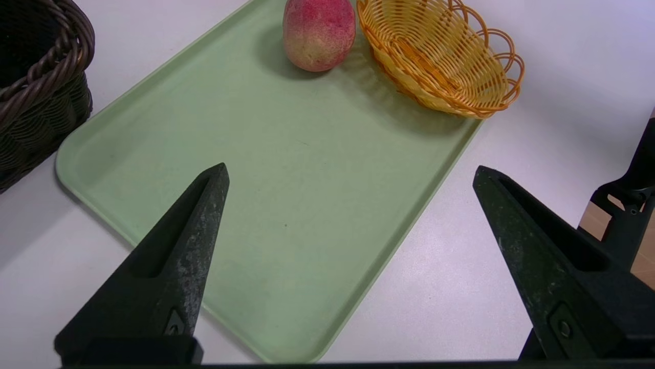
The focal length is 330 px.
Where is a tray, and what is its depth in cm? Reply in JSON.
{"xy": [286, 204], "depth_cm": 28.9}
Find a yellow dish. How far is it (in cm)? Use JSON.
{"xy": [440, 56], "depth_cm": 35.3}
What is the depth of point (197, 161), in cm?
28.9
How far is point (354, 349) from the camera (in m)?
0.262
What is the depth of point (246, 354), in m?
0.249
